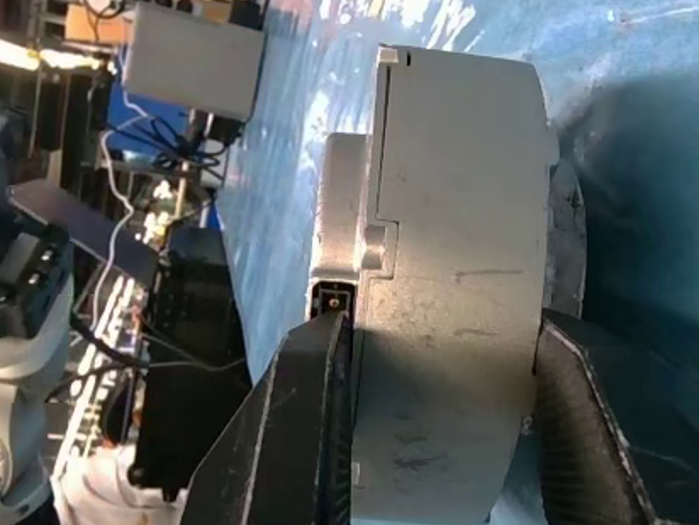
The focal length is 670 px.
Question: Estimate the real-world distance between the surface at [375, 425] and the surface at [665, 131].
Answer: 7.0cm

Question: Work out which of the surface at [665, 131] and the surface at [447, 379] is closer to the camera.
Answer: the surface at [447, 379]

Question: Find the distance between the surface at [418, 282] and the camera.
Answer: 9.0cm

